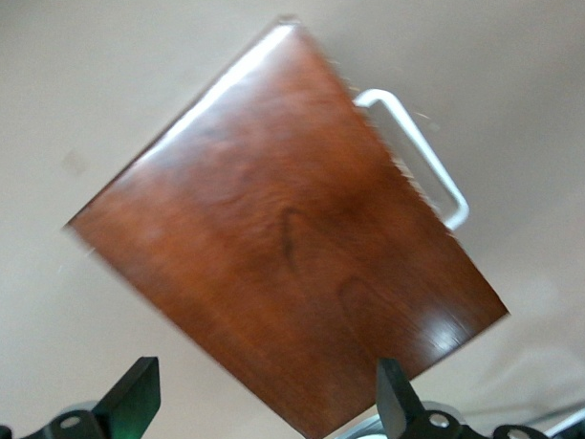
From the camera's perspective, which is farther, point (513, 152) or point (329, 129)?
point (513, 152)

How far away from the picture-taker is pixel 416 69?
0.49 m

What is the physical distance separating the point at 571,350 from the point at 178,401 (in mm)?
690

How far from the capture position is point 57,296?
1.859 feet

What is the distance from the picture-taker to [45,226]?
53.2 cm

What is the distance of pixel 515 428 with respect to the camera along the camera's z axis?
0.317 feet

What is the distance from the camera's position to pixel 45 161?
1.652ft

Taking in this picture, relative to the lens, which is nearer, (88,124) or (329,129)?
(329,129)

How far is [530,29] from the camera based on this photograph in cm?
47.5

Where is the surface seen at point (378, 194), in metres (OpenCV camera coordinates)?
(0.074, -0.021, 0.320)

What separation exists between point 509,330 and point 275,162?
54.4 centimetres

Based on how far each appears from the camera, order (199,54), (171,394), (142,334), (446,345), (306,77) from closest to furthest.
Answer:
(306,77) → (446,345) → (199,54) → (142,334) → (171,394)

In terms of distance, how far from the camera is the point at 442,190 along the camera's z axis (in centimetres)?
53.8

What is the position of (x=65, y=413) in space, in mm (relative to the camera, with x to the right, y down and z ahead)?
(-66, 57, 106)

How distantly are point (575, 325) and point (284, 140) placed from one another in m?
0.63

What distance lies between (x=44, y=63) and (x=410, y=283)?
20.05 inches

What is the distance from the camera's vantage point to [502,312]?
1.188 feet

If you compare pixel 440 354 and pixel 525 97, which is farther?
pixel 525 97

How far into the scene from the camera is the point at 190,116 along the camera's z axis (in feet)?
0.97

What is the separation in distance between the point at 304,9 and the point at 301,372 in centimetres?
42.4

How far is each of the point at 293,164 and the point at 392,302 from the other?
164 mm

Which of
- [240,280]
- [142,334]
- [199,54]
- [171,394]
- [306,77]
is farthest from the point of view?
[171,394]

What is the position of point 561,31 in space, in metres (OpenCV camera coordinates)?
(0.345, -0.242, 0.477)
